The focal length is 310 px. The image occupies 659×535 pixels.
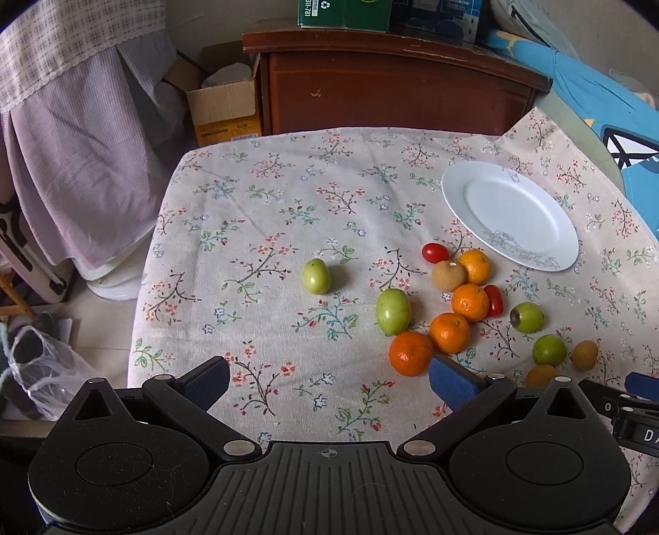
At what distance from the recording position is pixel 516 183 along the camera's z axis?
374 millimetres

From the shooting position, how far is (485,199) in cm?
34.9

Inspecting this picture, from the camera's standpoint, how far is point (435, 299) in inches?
10.14

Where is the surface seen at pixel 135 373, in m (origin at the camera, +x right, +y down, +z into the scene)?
(-0.152, 0.070, 0.199)

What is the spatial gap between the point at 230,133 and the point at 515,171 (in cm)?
51.9

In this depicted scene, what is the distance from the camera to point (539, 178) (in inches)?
15.87

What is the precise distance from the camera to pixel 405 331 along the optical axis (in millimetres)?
217

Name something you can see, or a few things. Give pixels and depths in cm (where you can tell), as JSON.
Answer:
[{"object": "orange", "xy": [410, 352], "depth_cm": 20.1}, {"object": "cardboard box", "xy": [224, 107], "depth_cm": 46.2}, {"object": "dark wooden cabinet", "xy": [395, 82], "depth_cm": 36.3}, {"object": "plastic bag", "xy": [37, 370]}, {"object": "empty white plate", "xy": [511, 214], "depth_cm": 33.7}]

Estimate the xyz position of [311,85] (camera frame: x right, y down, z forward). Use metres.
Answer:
(-0.025, -0.272, 0.356)

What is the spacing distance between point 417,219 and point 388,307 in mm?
138

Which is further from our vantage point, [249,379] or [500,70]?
[500,70]

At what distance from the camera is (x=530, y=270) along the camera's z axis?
11.05 inches

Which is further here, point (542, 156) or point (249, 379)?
point (542, 156)

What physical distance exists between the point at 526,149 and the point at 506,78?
132 mm

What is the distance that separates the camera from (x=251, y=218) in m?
0.311

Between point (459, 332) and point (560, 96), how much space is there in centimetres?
47.1

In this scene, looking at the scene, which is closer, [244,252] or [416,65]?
[244,252]

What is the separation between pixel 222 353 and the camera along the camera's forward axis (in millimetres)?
219
